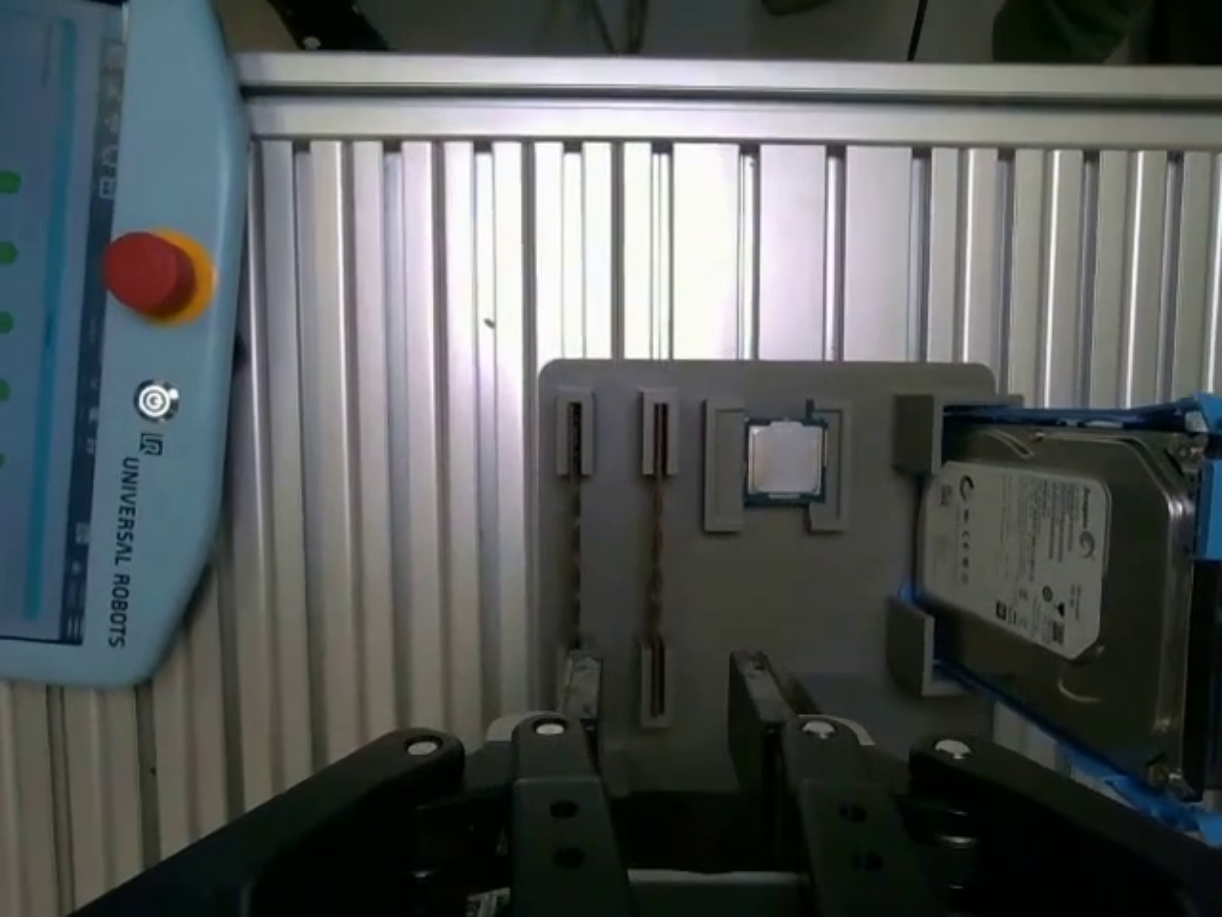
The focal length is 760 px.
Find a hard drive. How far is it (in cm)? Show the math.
Position in the image: (1041, 554)
Edge pixels: (1066, 740), (1070, 421)
Size in pixels = √((1070 − 1066)² + (740 − 421)²) = 319 px
Physical size ≈ 10.3 cm
Depth = focal length × physical size / size in pixels = 760 × 10.3 / 319 = 24.5 cm
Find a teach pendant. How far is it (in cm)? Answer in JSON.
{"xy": [96, 383], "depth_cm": 30.4}
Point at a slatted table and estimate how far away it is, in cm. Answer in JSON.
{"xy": [382, 383], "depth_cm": 33.8}
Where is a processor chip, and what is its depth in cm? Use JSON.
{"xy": [783, 459], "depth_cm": 32.9}
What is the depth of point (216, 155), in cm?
29.6
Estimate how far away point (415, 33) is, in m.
1.077
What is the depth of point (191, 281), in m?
0.293
